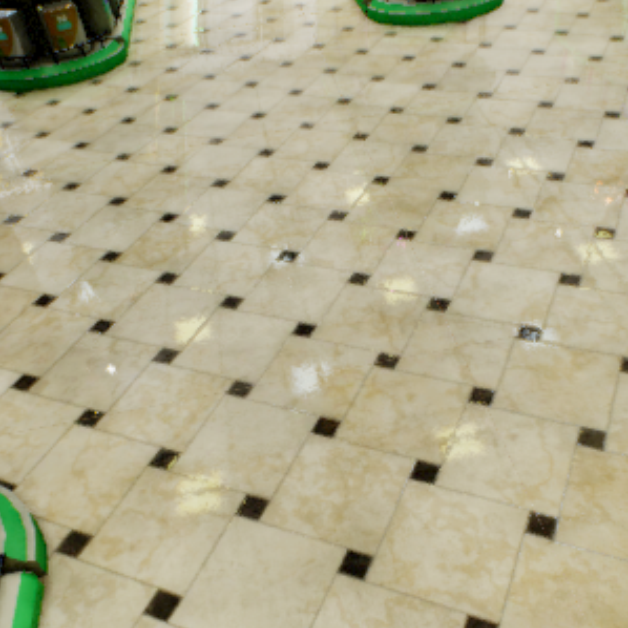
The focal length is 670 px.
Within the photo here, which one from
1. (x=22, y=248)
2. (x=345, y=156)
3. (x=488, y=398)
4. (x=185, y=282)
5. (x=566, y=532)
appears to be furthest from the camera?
(x=345, y=156)

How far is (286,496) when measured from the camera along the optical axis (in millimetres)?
2327

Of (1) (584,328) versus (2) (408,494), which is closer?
(2) (408,494)

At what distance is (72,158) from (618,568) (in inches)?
170

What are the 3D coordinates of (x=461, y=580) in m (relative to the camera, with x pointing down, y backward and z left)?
(0.84, -1.97, -0.46)

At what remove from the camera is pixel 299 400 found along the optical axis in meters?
2.71

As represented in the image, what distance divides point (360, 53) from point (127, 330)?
362 cm

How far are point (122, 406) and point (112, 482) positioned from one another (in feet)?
1.34

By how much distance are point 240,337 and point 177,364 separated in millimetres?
307

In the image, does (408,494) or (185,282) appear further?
(185,282)

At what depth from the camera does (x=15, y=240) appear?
160 inches

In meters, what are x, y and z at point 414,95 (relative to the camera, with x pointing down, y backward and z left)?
(-1.50, -5.03, -0.73)

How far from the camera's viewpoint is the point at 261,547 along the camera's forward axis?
217 cm

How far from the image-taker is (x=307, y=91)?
5.34m

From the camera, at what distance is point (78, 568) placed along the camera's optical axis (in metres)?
2.21

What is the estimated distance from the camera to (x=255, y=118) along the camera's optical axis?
5055 millimetres

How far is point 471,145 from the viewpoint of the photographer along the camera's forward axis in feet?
14.1

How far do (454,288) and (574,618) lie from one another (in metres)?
1.68

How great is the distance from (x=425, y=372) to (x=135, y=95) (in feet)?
13.1

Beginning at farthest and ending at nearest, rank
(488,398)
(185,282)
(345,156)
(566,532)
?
(345,156), (185,282), (488,398), (566,532)

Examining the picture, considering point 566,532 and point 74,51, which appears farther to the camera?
point 74,51

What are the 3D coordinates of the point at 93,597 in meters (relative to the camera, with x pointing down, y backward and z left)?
(0.93, -2.11, 0.71)

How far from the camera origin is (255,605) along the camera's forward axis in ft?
6.56
